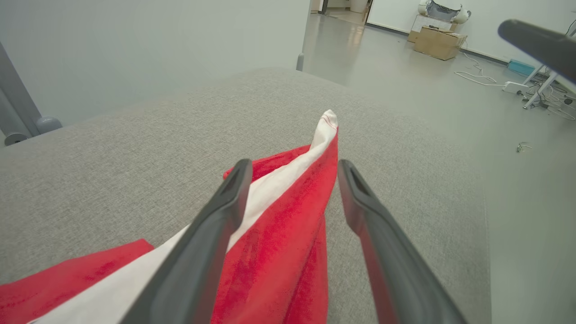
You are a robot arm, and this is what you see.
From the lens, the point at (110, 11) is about 0.450 meters away.
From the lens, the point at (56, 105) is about 0.449 meters away.
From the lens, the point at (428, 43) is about 3.242 meters away.
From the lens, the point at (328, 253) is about 0.171 meters away.
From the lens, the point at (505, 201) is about 1.062 meters away.
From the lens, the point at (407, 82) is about 2.302 meters away.
